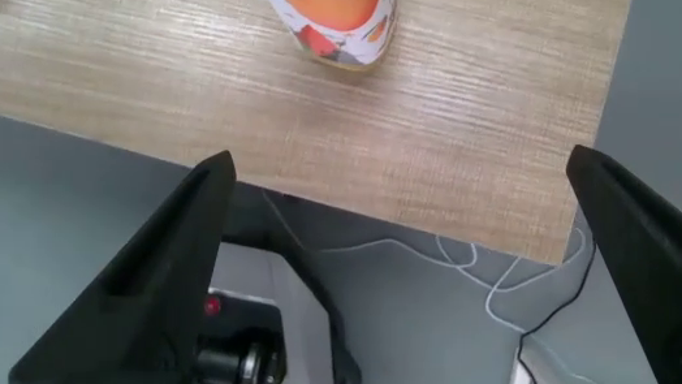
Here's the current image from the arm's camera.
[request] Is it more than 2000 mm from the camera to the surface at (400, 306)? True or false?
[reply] False
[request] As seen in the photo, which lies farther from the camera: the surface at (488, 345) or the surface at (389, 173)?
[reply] The surface at (488, 345)
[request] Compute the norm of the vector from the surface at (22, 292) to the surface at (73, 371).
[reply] 1309 mm
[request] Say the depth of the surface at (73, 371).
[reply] 64 mm
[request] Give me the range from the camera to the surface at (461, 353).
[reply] 1009 mm
